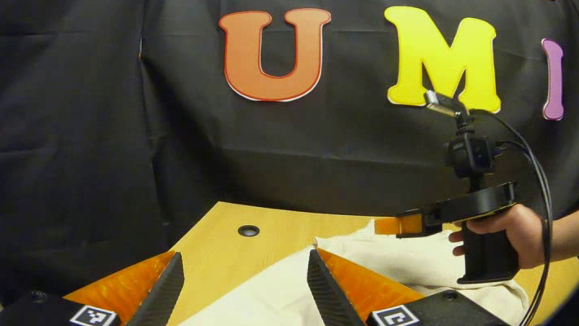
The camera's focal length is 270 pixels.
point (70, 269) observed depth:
551 mm
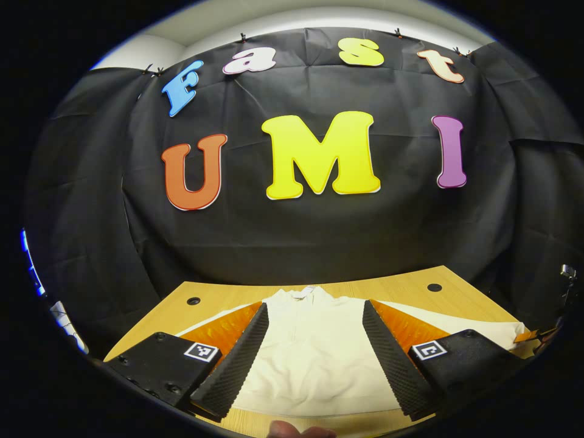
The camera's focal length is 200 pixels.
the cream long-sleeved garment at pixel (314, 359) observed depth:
302 mm
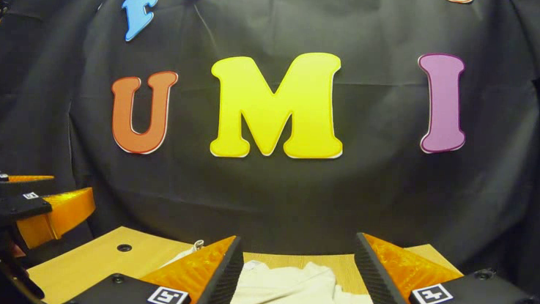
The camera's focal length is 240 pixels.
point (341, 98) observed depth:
591 mm
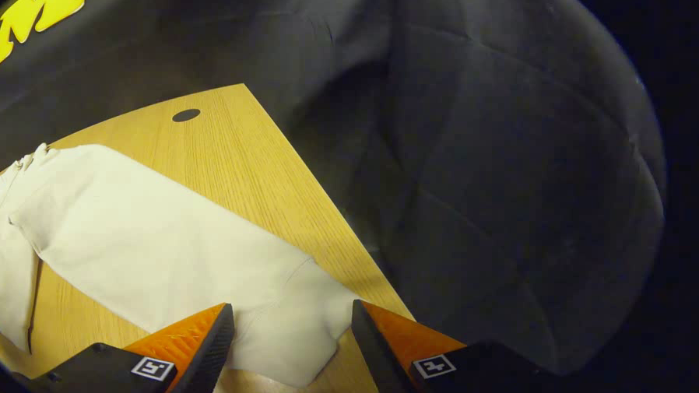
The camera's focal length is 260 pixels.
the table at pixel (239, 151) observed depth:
298 mm
